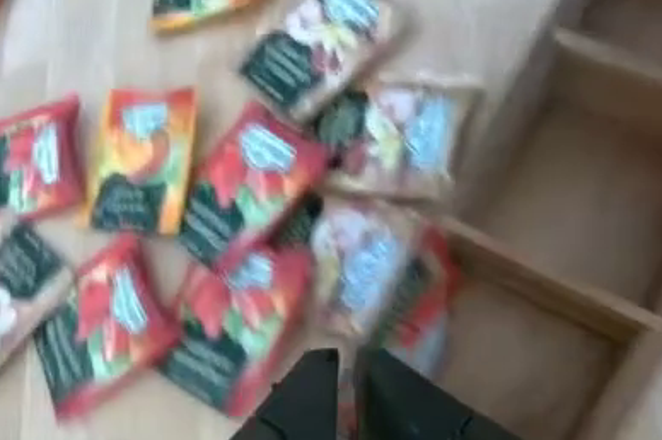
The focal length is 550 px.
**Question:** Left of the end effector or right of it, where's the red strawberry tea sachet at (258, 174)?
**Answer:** Left, that's it.

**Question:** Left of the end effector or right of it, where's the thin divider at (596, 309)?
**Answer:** Right, that's it.

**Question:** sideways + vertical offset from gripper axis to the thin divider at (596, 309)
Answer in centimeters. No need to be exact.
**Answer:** It's 10 cm to the right and 3 cm down.

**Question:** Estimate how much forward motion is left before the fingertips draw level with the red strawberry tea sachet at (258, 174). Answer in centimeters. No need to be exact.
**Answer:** 16 cm ahead.

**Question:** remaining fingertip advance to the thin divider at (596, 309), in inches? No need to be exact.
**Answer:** That'd be 3 in.

